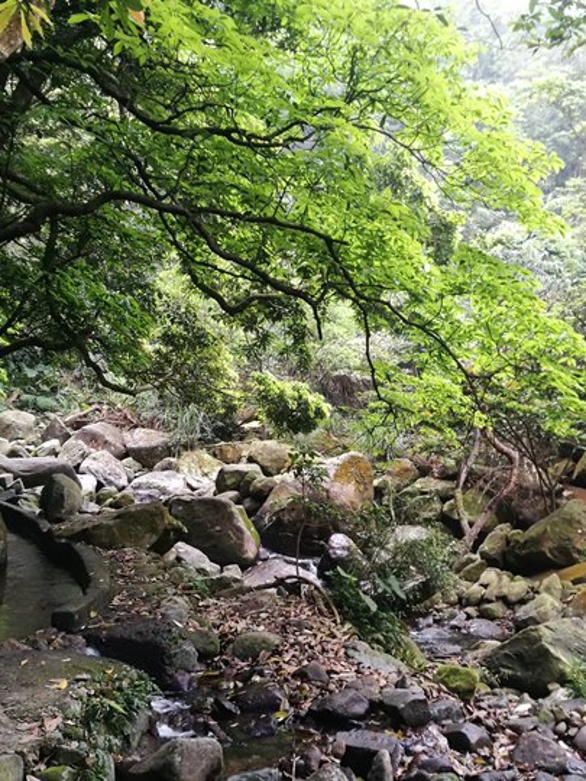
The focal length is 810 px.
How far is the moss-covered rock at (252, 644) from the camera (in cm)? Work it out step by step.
Edges: (229, 649), (281, 641)
True span: about 31.5 cm
Span in the image = sqrt((281 - 229)^2 + (649 - 641)^2) = 53 px
Distance = focal length * true span / span in the image = 810 * 31.5 / 53 = 481.4 cm
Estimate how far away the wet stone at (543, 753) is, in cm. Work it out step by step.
Edges: (513, 748), (568, 760)
True span: about 27.2 cm
Span in the image = sqrt((568 - 513)^2 + (760 - 748)^2) = 56 px
Distance = focal length * true span / span in the image = 810 * 27.2 / 56 = 393.4 cm
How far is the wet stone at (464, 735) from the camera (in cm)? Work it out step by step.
Edges: (445, 738), (490, 736)
True span: about 22.1 cm
Span in the image = sqrt((490 - 445)^2 + (738 - 736)^2) = 45 px
Distance = focal length * true span / span in the image = 810 * 22.1 / 45 = 397.8 cm
